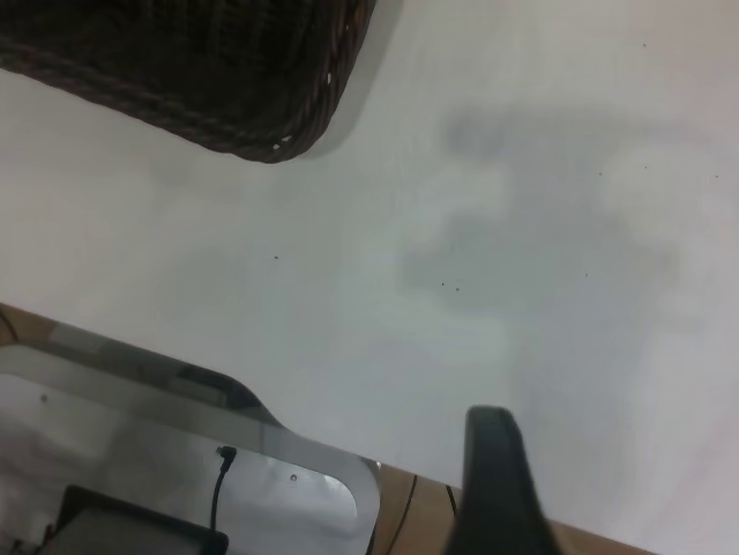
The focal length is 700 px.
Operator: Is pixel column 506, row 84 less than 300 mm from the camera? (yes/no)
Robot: no
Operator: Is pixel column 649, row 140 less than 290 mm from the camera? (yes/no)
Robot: no
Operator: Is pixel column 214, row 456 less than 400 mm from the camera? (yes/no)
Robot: no
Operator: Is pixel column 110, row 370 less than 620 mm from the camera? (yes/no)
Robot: no
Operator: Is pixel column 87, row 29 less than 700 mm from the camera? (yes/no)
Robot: yes
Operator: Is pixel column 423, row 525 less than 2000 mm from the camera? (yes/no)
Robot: yes
